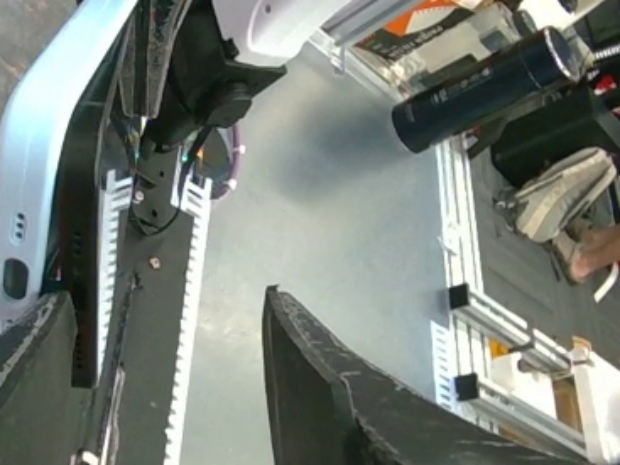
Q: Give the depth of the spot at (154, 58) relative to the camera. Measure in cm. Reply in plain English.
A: Close to 22.2 cm.
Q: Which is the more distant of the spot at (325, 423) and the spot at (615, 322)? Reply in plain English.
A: The spot at (615, 322), it's more distant.
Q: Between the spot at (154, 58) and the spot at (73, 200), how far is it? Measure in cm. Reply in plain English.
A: 10.0 cm
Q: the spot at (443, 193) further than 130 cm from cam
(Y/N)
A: N
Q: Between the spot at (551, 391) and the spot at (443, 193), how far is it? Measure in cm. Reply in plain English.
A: About 30.2 cm apart.
